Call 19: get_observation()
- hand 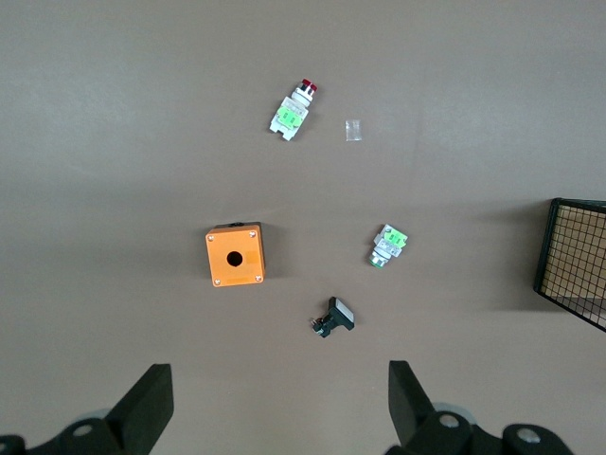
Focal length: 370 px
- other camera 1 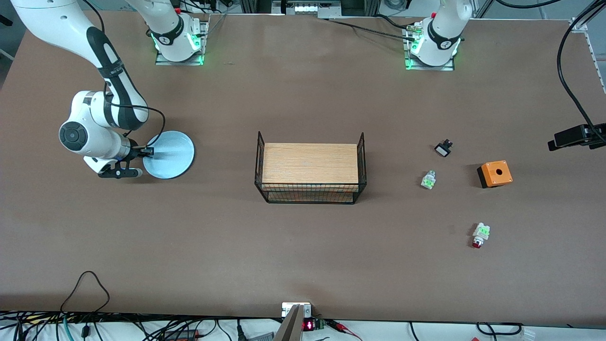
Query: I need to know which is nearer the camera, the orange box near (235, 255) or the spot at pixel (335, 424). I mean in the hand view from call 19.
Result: The orange box near (235, 255)
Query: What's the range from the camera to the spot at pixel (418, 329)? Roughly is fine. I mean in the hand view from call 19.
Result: Roughly 62 centimetres
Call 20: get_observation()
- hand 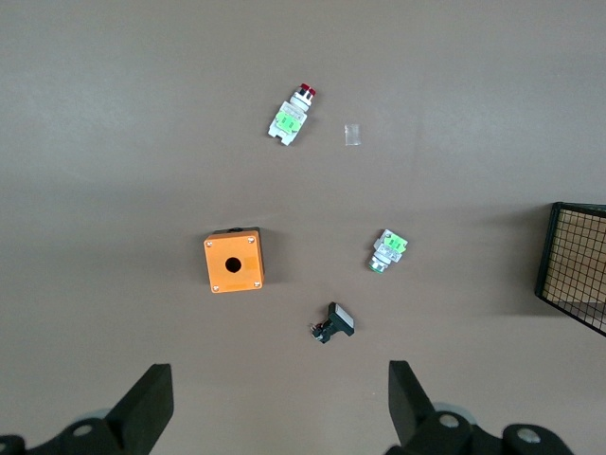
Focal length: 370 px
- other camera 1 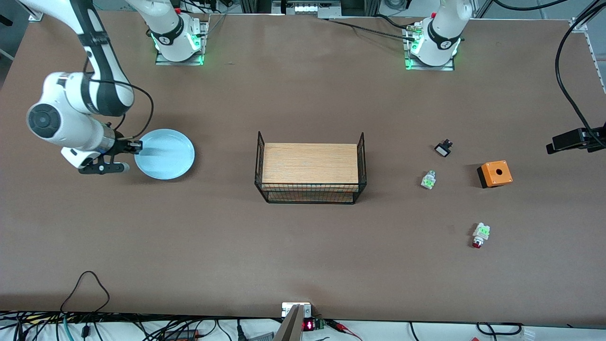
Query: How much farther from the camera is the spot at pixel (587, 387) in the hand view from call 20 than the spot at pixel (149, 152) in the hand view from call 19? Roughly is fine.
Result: 11 centimetres
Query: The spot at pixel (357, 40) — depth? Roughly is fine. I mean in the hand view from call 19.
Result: Roughly 51 centimetres
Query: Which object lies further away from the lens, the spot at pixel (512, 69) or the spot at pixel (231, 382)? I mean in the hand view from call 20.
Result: The spot at pixel (231, 382)
